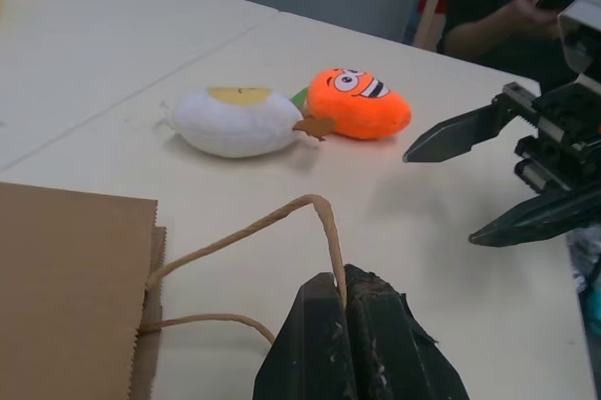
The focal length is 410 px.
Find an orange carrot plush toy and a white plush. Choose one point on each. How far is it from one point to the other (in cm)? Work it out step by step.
Orange carrot plush toy: pixel (365, 110), depth ~ 34.8 cm
White plush: pixel (226, 130), depth ~ 29.7 cm
Offset across the image ~ 11.3 cm
Depth offset = 34.8 - 29.7 = 5.1 cm
Total distance = sqrt(offset across the image**2 + depth offset**2) = sqrt(11.3**2 + 5.1**2) = 12.4 cm
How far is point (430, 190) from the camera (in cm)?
34.3
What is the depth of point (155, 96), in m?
0.37
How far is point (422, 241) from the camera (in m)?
0.29
